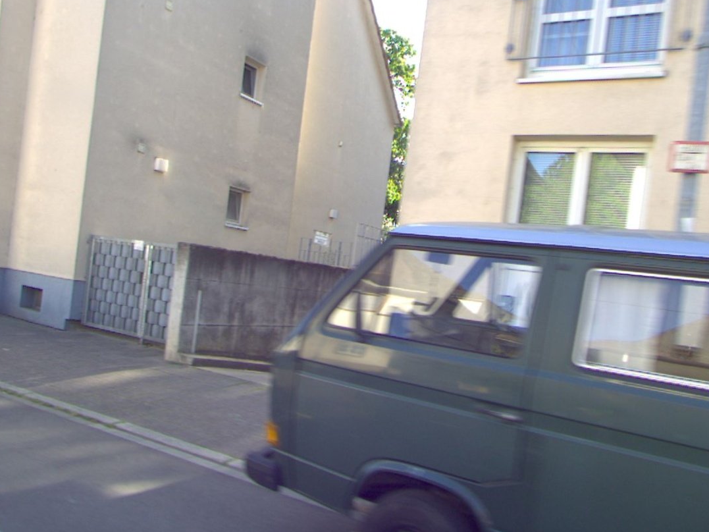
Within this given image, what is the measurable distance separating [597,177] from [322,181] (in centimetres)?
1207

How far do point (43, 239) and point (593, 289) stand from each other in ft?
35.6

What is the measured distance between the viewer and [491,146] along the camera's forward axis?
6.69 m

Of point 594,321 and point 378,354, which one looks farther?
point 378,354

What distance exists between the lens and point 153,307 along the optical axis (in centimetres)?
1017

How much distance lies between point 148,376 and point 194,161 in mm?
6045

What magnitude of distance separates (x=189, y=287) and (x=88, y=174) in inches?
135

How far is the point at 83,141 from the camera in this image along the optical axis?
36.0 ft

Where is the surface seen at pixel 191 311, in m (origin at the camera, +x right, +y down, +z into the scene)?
(-2.29, 0.62, 9.06)

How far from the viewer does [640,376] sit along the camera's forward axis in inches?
106

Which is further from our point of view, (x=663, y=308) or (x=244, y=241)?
(x=244, y=241)

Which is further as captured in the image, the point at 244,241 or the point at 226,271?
the point at 244,241

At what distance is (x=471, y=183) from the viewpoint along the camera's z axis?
677 cm

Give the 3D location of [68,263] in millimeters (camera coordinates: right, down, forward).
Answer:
(-4858, -41, 10980)

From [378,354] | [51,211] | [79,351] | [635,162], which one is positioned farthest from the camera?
[51,211]

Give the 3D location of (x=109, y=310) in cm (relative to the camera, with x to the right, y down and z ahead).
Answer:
(-408, 71, 1074)

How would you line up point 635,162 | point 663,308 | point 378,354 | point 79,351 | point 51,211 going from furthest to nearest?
point 51,211
point 79,351
point 635,162
point 378,354
point 663,308

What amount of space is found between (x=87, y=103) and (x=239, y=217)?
4.38m

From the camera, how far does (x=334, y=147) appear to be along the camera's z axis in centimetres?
1841

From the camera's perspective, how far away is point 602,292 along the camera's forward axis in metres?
2.77

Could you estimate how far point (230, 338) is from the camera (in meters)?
9.80

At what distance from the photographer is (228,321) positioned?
976 centimetres

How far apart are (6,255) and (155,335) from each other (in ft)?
12.9
